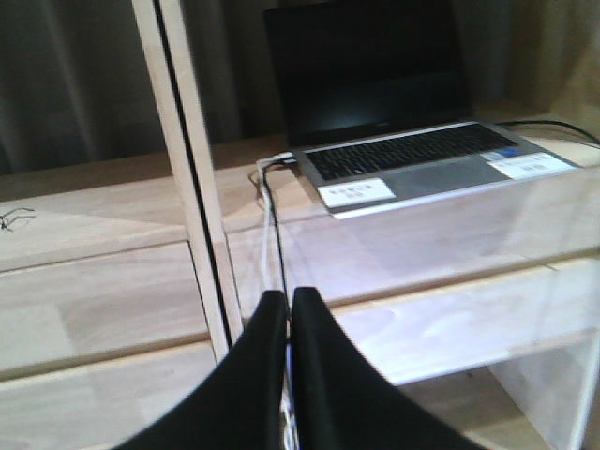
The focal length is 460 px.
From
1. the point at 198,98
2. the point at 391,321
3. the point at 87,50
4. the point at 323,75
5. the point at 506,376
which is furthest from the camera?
the point at 506,376

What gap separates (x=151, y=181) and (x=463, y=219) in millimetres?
445

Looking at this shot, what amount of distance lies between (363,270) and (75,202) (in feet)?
1.332

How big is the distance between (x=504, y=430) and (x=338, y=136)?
75.0cm

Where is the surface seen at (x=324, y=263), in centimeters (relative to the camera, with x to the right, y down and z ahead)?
(4.6, 7.6, 60.2)

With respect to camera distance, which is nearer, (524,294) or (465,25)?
(524,294)

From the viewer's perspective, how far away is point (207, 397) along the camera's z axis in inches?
2.78

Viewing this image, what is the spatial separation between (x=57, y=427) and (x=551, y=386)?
34.28 inches

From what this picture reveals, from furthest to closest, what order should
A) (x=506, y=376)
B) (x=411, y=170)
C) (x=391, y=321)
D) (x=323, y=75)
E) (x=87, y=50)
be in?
1. (x=506, y=376)
2. (x=87, y=50)
3. (x=323, y=75)
4. (x=391, y=321)
5. (x=411, y=170)

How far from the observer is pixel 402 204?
1.719ft

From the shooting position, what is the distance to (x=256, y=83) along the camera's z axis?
839mm

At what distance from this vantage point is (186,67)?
0.477m

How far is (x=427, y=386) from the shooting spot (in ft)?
3.658

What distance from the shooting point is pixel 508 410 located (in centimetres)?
103.9

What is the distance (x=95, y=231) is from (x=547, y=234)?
1.981 ft

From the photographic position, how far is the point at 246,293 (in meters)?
0.600

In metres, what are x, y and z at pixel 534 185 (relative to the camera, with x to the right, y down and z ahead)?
(0.324, -0.027, 0.616)

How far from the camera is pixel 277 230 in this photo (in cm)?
56.0

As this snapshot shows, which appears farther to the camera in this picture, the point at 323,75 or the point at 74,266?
the point at 323,75

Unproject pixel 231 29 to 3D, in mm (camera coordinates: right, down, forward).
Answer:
(-99, -302, 797)

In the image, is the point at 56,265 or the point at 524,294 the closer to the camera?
the point at 56,265

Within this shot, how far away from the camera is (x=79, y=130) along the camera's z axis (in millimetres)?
844

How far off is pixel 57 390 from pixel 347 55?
62.4 cm
